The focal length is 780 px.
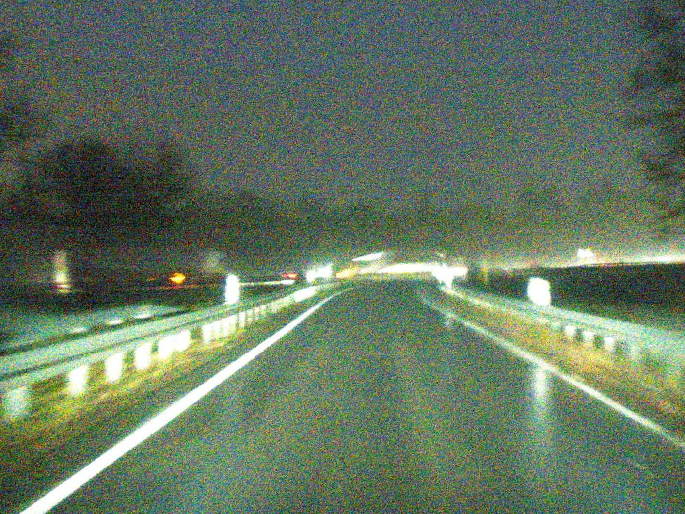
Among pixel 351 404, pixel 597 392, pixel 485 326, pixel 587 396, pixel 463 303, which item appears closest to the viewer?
pixel 351 404

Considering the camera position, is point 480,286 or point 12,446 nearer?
point 12,446

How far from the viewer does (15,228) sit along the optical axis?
27.1 meters

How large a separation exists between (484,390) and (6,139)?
11476 millimetres

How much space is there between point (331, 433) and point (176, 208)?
72.4 ft

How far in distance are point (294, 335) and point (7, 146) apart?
7.25m

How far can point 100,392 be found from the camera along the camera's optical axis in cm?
998

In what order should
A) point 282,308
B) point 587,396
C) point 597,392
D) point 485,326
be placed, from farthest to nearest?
point 282,308, point 485,326, point 587,396, point 597,392

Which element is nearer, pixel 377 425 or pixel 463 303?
pixel 377 425

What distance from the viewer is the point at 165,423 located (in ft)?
26.3

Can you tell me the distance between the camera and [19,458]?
22.0 feet

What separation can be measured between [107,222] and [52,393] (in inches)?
655

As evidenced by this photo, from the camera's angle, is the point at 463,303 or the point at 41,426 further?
the point at 463,303

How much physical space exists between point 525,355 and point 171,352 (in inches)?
260

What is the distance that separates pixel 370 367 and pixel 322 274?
2973 cm

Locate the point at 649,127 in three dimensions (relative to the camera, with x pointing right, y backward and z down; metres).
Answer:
(6.10, -15.23, -2.46)

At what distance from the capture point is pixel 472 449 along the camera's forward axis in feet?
22.4

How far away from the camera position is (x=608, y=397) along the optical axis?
31.4ft

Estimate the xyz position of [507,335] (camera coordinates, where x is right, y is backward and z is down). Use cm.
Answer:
(404, -1896, 183)

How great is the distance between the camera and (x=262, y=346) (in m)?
15.6

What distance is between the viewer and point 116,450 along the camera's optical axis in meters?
6.66

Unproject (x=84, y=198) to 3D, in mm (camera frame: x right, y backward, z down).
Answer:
(-8339, -25941, -1799)

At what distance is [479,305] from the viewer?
30.0 meters
